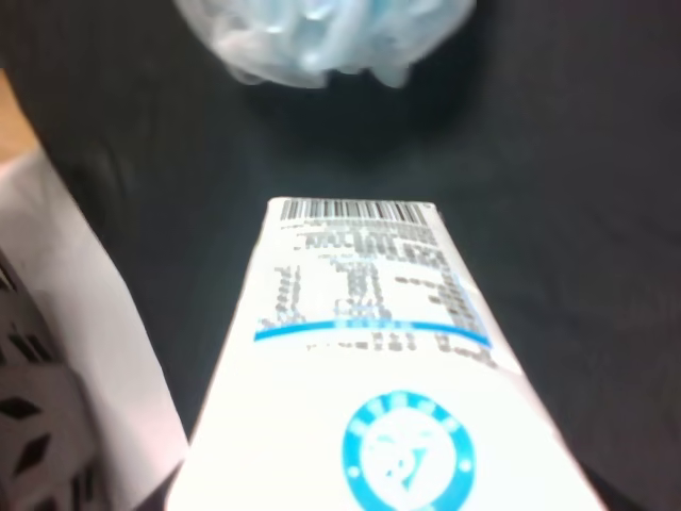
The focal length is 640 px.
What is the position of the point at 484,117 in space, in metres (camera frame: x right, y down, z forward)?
(0.074, -0.072, 0.325)

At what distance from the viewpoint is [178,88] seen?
0.359 metres

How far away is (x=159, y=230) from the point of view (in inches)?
14.15

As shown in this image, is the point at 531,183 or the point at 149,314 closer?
the point at 531,183

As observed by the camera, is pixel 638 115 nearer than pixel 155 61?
Yes

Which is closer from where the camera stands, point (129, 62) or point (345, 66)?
point (345, 66)

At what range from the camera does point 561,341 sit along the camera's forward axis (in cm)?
31.5

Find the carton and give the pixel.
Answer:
(367,352)

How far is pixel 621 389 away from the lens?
1.016 feet

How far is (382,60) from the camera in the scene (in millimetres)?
309

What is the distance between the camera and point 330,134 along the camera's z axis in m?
0.341

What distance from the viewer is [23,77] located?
0.378 metres

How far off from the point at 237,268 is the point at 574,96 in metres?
0.193

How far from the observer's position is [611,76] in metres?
0.313

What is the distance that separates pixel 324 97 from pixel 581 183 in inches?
5.44

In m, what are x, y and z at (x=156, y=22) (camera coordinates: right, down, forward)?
(-0.101, -0.132, 0.362)

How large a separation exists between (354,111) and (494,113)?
7.1cm

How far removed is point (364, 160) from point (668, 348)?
17.3 centimetres
